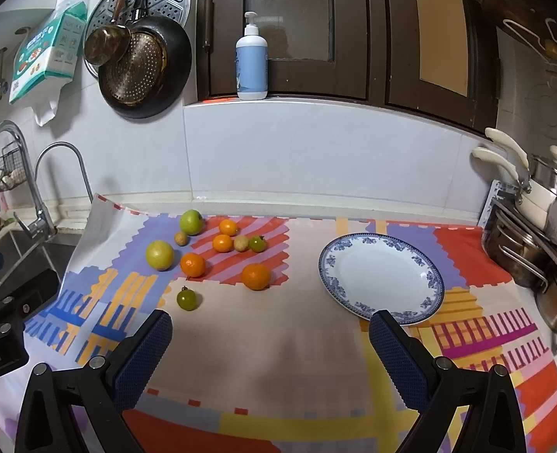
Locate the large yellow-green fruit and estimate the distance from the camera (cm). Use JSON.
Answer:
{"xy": [160, 255], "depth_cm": 33.6}

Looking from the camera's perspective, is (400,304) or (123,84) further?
(123,84)

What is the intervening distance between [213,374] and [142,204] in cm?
42.9

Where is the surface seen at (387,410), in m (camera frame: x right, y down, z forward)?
(0.115, 0.185, 0.172)

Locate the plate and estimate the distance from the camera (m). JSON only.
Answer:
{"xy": [335, 260], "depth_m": 0.376}

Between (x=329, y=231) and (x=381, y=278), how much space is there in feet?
0.486

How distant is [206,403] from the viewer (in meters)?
0.183

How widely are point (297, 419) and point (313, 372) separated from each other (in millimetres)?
58

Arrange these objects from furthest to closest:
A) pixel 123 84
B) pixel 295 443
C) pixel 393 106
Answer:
1. pixel 393 106
2. pixel 123 84
3. pixel 295 443

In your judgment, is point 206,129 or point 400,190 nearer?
point 206,129

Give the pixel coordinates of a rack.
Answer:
[541,244]

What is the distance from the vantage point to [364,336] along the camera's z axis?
26.1cm

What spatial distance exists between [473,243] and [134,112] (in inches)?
31.34

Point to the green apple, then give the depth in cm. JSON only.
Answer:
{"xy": [191, 221], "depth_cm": 42.7}

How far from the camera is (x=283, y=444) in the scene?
0.491 ft

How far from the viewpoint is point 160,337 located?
0.086 metres

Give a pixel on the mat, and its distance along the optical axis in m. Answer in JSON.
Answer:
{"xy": [267, 342], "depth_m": 0.255}

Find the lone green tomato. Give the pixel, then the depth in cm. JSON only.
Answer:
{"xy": [187, 298], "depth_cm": 28.5}

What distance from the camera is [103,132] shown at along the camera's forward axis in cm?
41.2

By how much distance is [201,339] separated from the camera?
253 millimetres

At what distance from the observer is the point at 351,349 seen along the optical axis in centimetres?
24.4

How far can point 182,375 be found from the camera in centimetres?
20.8

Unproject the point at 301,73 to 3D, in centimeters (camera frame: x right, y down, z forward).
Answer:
(5.0, -31.1, 41.2)
